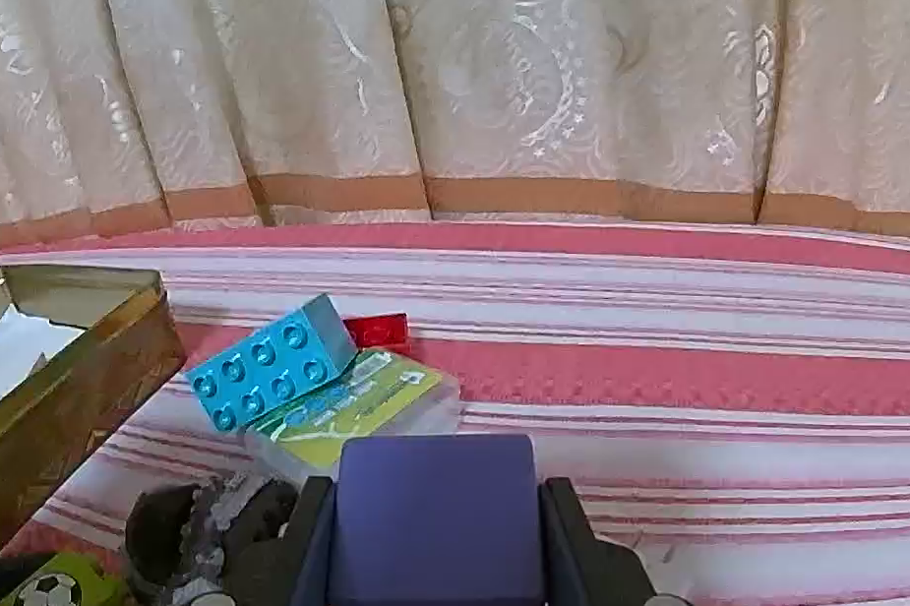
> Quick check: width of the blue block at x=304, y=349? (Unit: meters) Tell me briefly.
The blue block at x=304, y=349 measures 0.030 m across.
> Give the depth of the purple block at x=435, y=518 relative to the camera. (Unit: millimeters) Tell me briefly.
The purple block at x=435, y=518 sits 108 mm from the camera.
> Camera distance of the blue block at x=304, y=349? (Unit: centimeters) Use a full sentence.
Seen from the camera, the blue block at x=304, y=349 lies at a depth of 23.4 cm.
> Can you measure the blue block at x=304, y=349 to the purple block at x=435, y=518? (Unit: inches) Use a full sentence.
Measured in 3D, the distance from the blue block at x=304, y=349 to the purple block at x=435, y=518 is 5.5 in.
